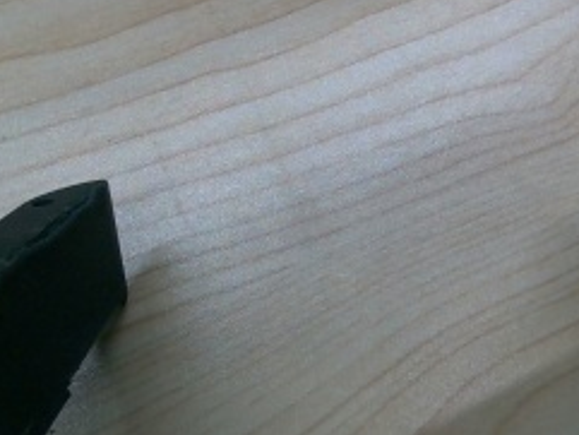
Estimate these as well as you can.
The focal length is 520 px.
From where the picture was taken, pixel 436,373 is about 9 cm away.
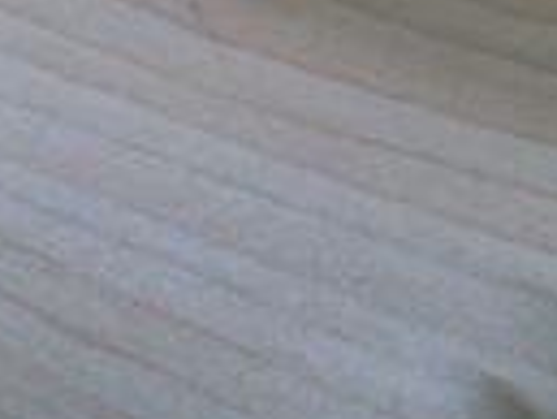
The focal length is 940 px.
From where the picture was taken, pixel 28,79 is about 12 cm away.
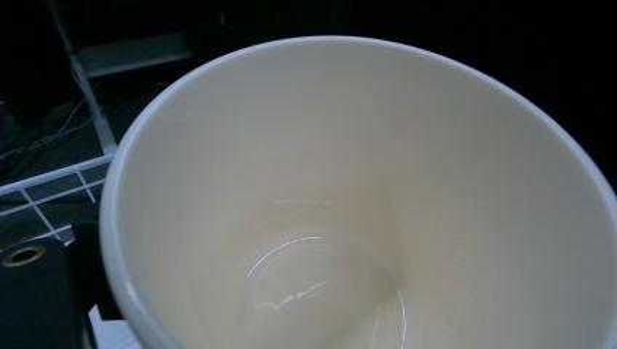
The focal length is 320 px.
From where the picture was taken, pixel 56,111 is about 176 cm away.
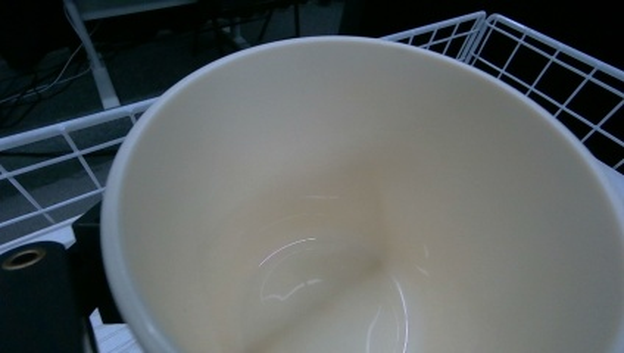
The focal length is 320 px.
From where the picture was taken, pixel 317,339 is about 12 cm away.
